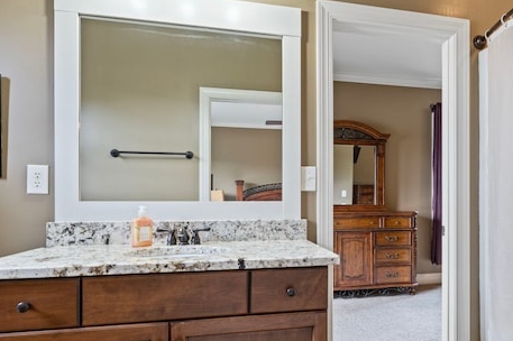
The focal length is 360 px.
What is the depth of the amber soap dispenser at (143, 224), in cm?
141.7
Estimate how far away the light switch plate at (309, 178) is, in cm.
170.8
